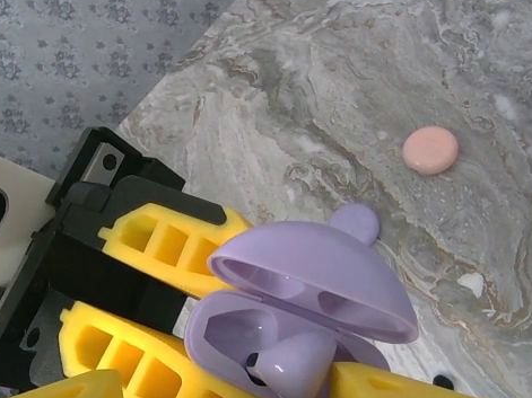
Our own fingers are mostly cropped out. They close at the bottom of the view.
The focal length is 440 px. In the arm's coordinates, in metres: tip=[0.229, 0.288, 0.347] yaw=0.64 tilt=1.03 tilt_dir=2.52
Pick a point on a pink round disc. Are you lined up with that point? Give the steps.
Pink round disc: pixel (433, 146)
Where the gripper would land if it went straight down: (241, 391)
Offset right in the picture ≈ 0.075 m
Offset up in the picture ≈ 0.251 m
Picture right, in the arm's axes = (cos(yaw), sin(yaw)) = (cos(0.64), sin(0.64)) = (0.802, 0.597)
Picture up, in the arm's axes = (-sin(yaw), cos(yaw)) = (-0.597, 0.802)
Move = offset right × picture right + offset up × picture up = 0.075 × (0.802, 0.597) + 0.251 × (-0.597, 0.802) = (-0.090, 0.246) m
Goal = tip + move = (0.229, 0.288) + (-0.090, 0.246) = (0.139, 0.534) m
Distance to move = √((-0.090)² + 0.246²) = 0.262 m
Lined up (within 0.02 m)? 0.262 ≥ 0.02, so no
